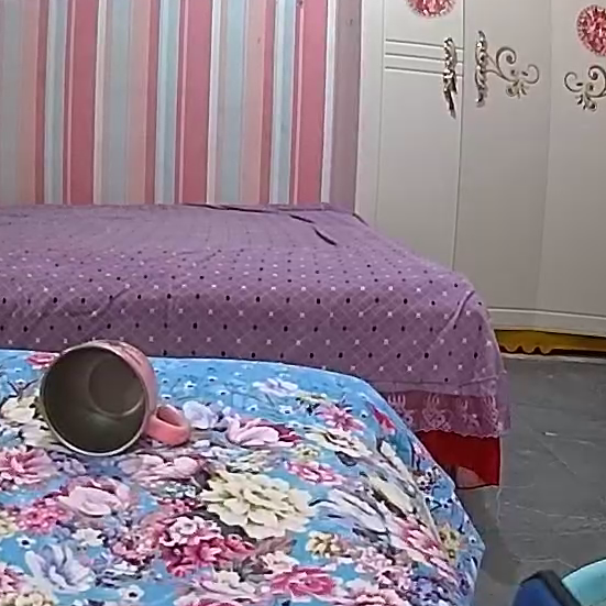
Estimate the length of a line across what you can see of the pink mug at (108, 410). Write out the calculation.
Actual size: about 8.1 cm
Edges: (70, 347), (131, 447)
Apparent size = sqrt((131 - 70)^2 + (447 - 347)^2) = 117 px
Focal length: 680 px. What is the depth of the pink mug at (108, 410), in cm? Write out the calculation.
Distance = focal length * actual size / apparent size = 680 * 8.1 / 117 = 47.1 cm
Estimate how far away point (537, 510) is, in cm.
138.6
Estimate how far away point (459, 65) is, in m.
2.269
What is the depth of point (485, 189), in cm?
241.1
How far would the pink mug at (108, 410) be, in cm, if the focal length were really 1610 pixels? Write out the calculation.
Distance = focal length * actual size / apparent size = 1610 * 8.1 / 117 = 111.5 cm
